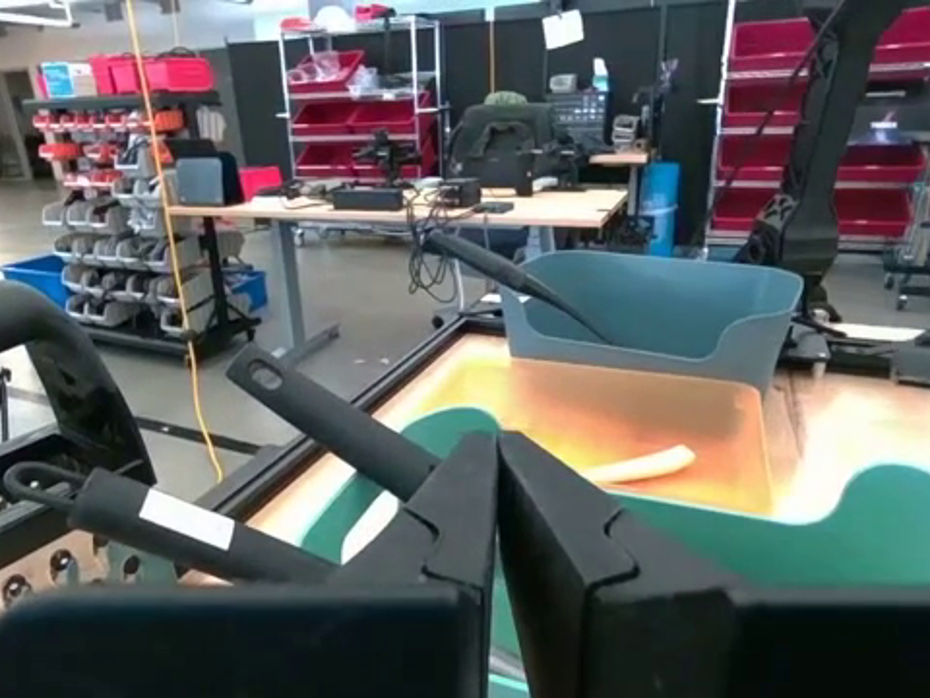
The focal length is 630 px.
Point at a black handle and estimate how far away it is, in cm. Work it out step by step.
Position in the image: (392, 462)
Edge pixels: (318, 441), (343, 400)
Size in the image = √((343 − 318)² + (441 − 400)²) = 48 px
Real size ≈ 2.3 cm
Distance from the camera = focal length × real size ÷ size in the image = 630 × 2.3 ÷ 48 = 30.2 cm
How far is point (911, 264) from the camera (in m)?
3.261
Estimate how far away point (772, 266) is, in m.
0.657
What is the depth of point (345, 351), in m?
3.055
